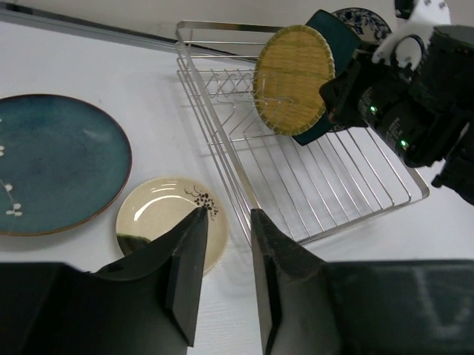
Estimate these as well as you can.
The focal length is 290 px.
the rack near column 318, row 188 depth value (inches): 20.8
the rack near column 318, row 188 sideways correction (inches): right by 6.0
